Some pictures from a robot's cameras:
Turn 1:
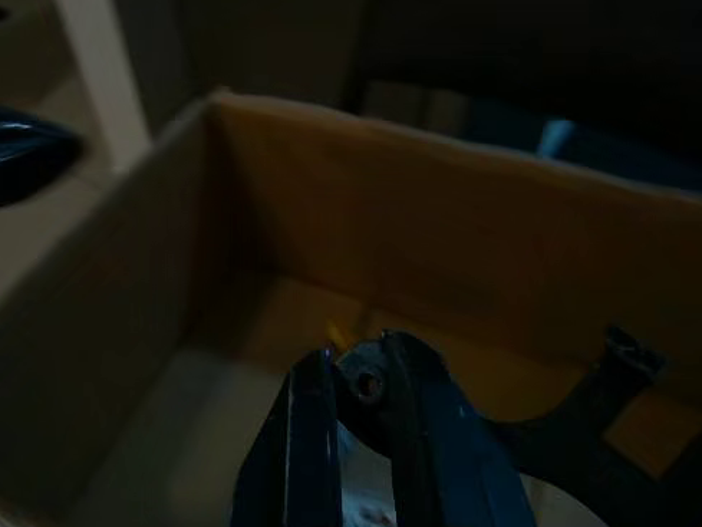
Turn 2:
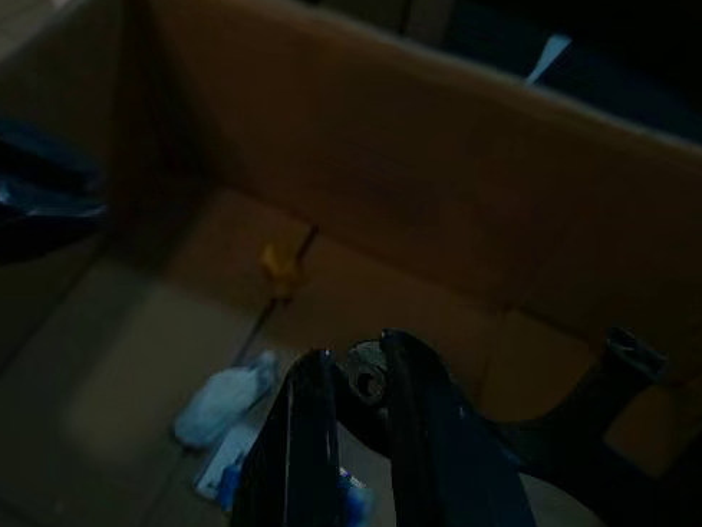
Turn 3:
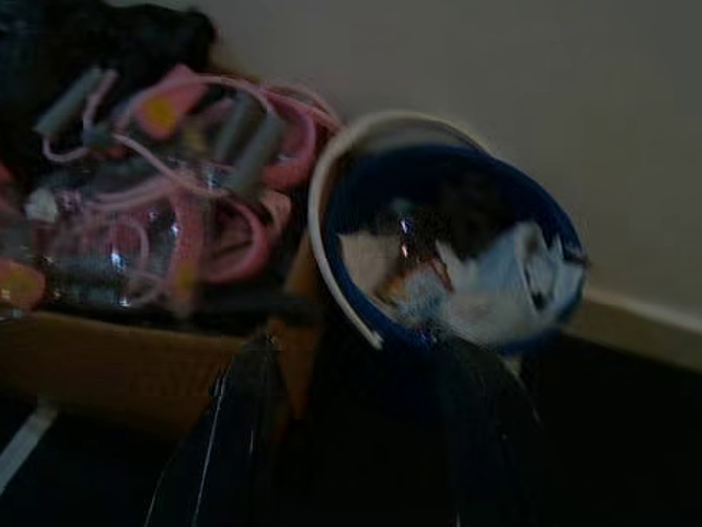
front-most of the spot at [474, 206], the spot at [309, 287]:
the spot at [309, 287]
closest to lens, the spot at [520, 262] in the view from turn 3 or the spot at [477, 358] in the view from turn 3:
the spot at [477, 358] in the view from turn 3
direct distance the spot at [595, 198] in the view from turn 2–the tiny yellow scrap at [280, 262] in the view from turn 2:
0.187 meters
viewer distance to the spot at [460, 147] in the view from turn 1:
0.318 meters
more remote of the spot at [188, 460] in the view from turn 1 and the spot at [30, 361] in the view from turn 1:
the spot at [188, 460] in the view from turn 1
